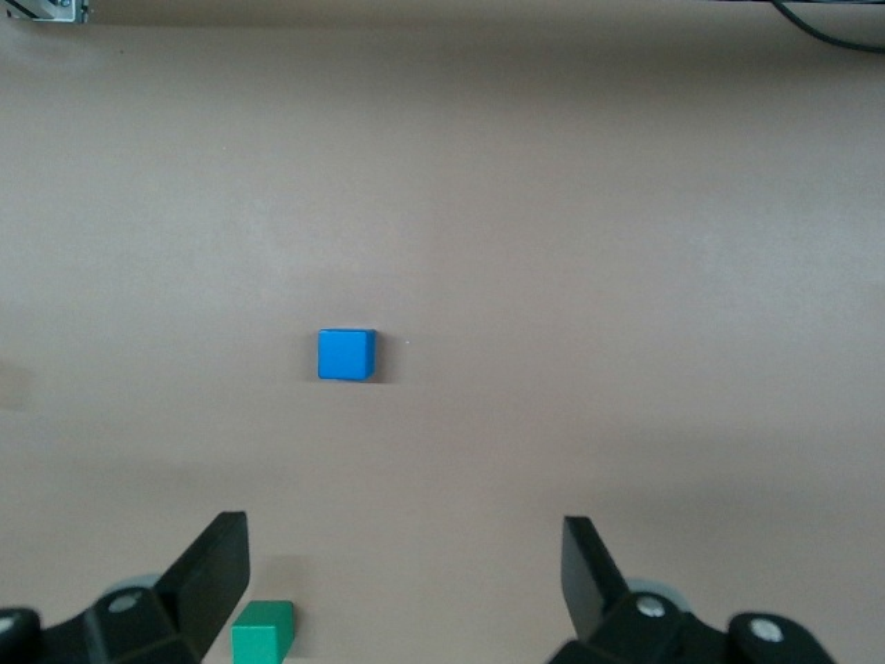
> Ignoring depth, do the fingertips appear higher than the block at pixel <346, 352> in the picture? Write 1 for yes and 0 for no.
0
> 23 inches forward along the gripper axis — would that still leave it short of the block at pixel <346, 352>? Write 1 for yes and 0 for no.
0
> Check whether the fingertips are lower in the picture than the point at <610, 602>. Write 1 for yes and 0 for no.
0
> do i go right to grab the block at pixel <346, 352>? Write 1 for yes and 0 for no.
0
